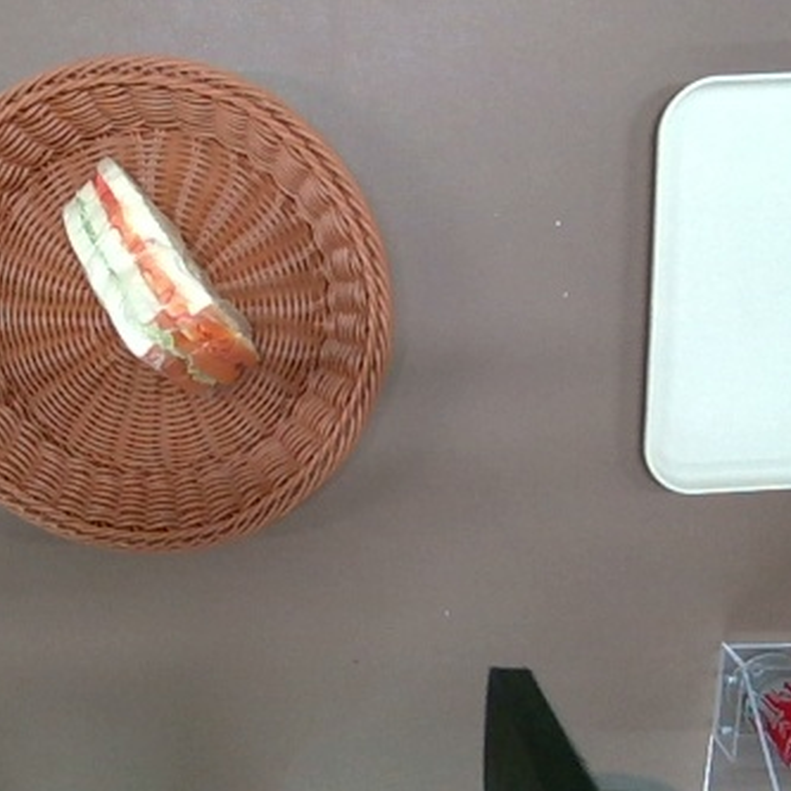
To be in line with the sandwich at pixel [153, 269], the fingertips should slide 5.9cm left.
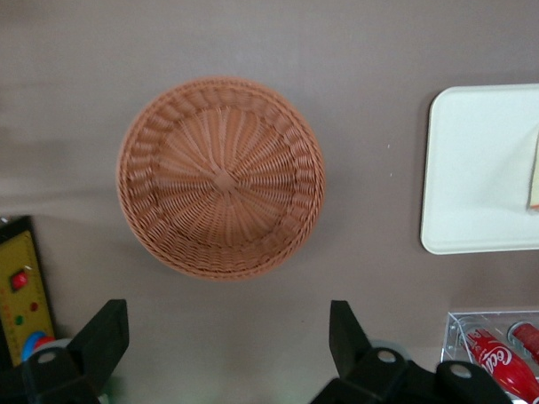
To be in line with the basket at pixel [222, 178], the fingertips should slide 3.9cm left.
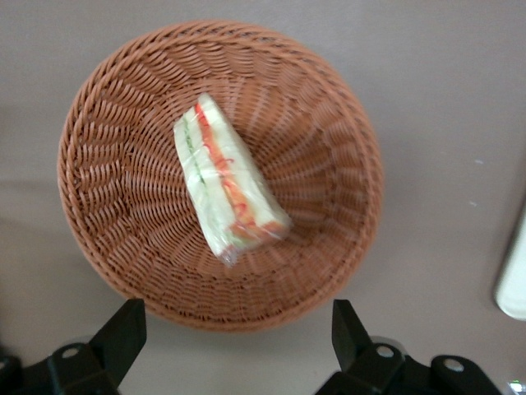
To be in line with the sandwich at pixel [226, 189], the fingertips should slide 1.5cm left.
